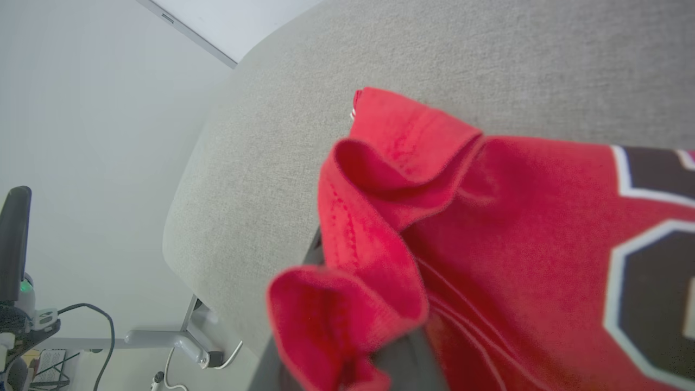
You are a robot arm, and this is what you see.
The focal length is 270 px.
(1) depth of pixel 241,172
Reply in plain English.
Solution: The depth is 34.9 cm.
(2) From this vantage point, how far off is pixel 354,79? Reply in plain English.
Solution: Depth: 26.1 cm.
(3) Which of the two, pixel 640,139 or pixel 241,218, is further from the camera? Reply in plain English.
Solution: Pixel 241,218 is further.
